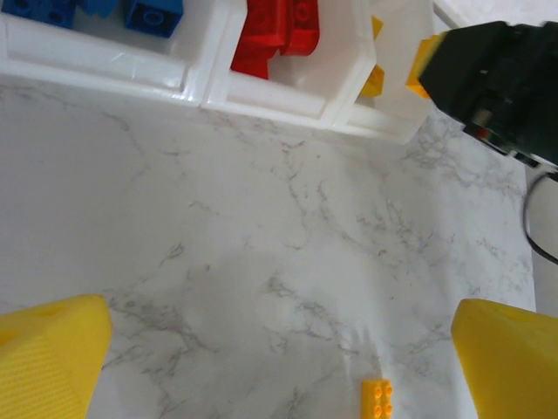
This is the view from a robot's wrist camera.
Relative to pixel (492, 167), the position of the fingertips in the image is lower.
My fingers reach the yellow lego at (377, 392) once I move 90 mm right, 236 mm down and 126 mm forward.
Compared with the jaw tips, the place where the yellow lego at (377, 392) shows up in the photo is lower.
